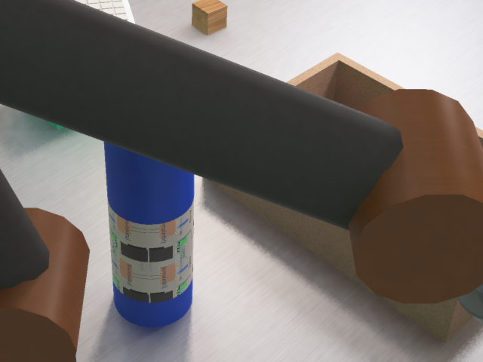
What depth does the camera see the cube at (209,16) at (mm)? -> 1472 millimeters
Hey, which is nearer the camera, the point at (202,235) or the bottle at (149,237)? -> the bottle at (149,237)
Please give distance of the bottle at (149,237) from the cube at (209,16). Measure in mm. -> 601 millimeters
